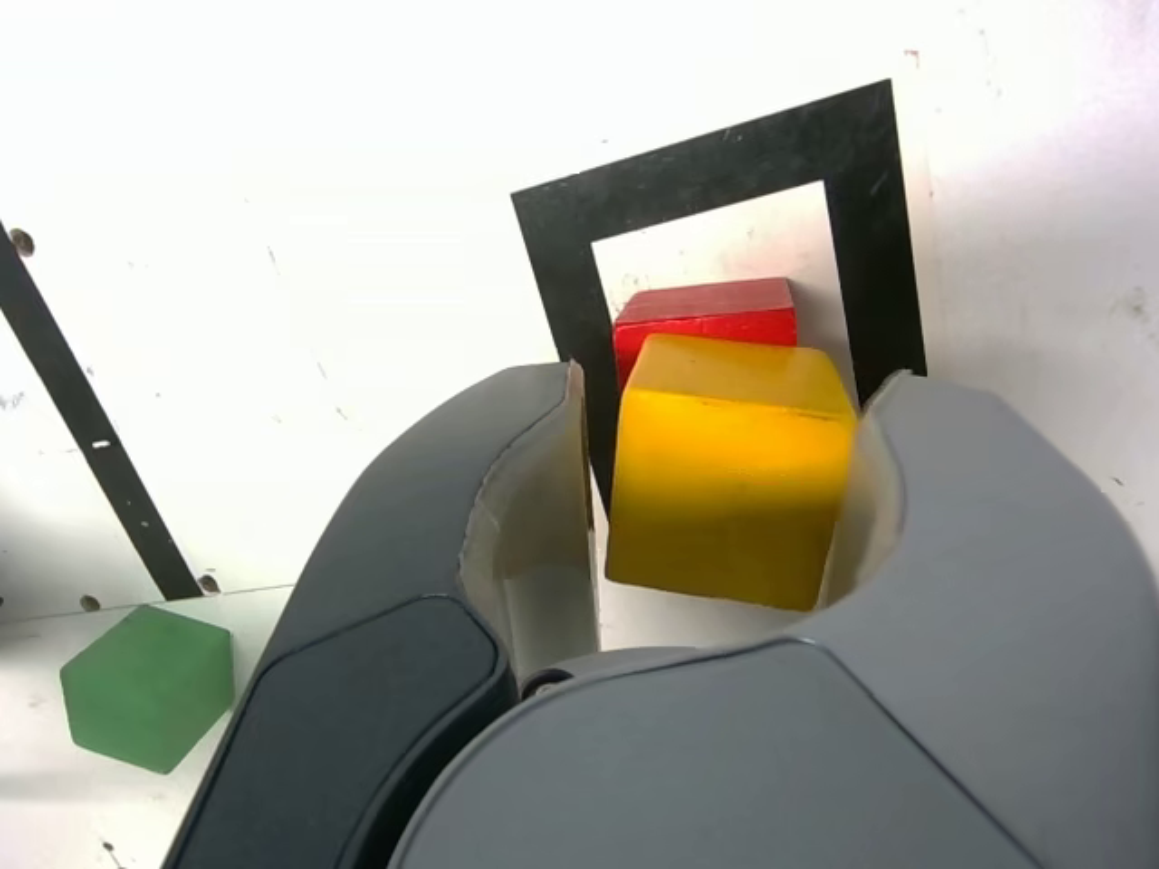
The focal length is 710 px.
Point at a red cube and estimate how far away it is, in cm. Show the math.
Pixel: (705, 312)
Opposite edges: (613, 344), (793, 299)
Apparent size = sqrt((793 - 613)**2 + (344 - 299)**2) = 186 px
Actual size ~ 4.2 cm
Distance = focal length * actual size / apparent size = 710 * 4.2 / 186 = 16.0 cm
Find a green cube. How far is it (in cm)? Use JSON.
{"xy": [151, 685], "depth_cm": 25.2}
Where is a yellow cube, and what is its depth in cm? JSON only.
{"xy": [734, 471], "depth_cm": 12.0}
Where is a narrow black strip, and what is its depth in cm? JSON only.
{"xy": [91, 437], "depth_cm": 25.9}
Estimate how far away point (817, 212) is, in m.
0.179
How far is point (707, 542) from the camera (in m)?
0.124
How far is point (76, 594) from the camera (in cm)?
29.4
